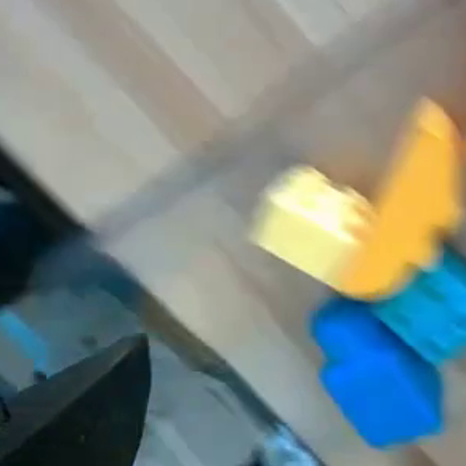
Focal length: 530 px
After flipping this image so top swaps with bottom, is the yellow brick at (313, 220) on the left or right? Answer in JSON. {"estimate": "right"}
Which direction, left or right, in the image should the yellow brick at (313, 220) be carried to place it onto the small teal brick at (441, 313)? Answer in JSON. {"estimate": "right"}
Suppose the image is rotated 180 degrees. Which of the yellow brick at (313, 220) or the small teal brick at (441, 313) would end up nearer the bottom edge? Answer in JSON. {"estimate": "the yellow brick"}
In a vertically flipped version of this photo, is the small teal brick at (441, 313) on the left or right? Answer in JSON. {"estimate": "right"}
